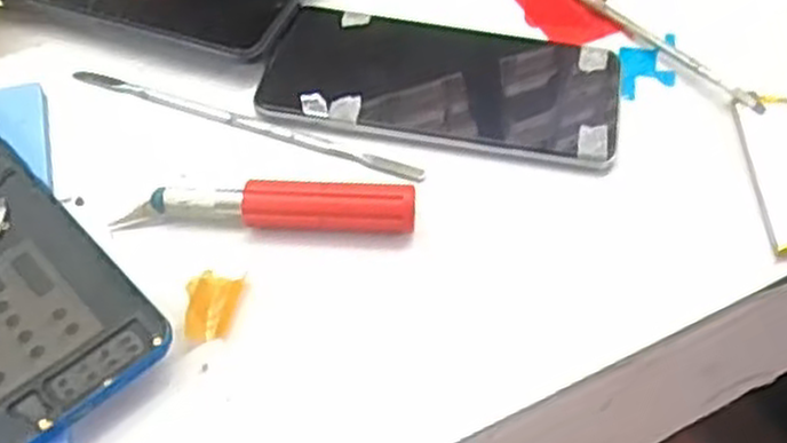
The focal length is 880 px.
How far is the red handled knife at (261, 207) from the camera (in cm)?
34.9
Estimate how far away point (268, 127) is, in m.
0.386
